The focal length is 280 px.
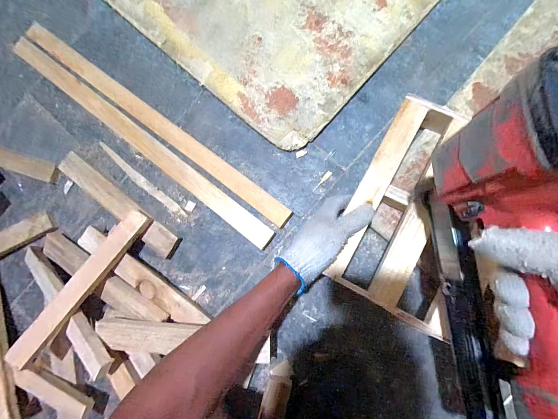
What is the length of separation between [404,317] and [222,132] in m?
0.420

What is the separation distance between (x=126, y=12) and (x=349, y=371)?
0.776 meters

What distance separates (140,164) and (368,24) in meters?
0.484

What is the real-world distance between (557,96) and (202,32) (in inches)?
21.21

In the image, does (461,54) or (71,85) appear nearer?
(461,54)

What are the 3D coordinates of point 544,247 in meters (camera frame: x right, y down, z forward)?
(0.171, 0.024, 0.181)

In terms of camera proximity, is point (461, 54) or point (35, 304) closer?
point (461, 54)

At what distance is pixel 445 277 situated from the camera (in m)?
0.326

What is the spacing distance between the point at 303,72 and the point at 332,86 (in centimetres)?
5.7

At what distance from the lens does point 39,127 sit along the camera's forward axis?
0.547 meters

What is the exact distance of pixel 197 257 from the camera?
0.506m

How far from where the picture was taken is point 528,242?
19.0cm

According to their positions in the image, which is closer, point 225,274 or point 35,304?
point 225,274

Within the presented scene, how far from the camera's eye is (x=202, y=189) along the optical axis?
495 millimetres

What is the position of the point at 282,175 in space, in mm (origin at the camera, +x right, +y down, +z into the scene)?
(6, -60, 497)

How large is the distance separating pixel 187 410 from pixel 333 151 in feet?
1.360

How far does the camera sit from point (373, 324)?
472mm

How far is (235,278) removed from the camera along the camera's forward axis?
49.2 centimetres

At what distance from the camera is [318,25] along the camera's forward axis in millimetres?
500

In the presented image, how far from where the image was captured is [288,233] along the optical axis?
0.488 m

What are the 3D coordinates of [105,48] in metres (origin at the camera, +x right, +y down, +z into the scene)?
(-0.345, -0.320, 0.558)
